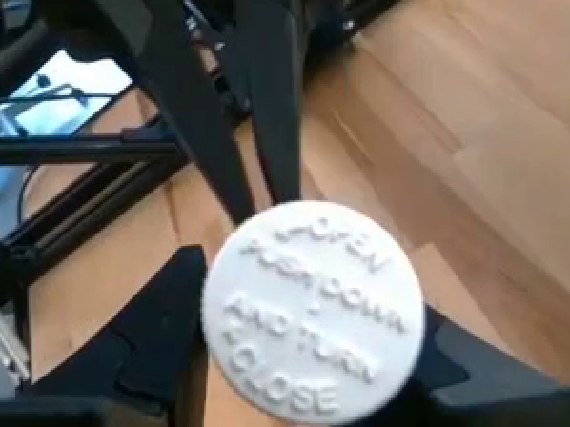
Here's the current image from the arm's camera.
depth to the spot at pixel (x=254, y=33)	12.9 centimetres
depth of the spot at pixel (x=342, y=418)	6.6 centimetres
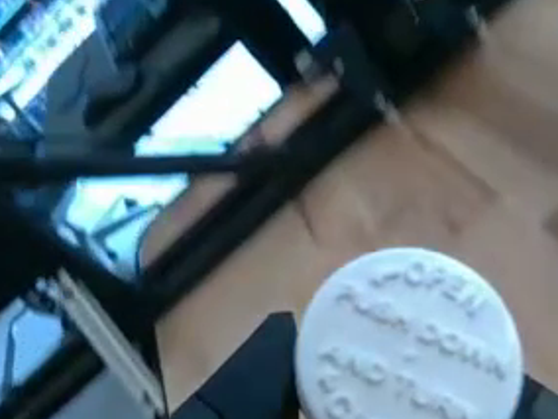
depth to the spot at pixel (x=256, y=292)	55.5 centimetres
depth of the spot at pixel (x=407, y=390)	6.5 centimetres
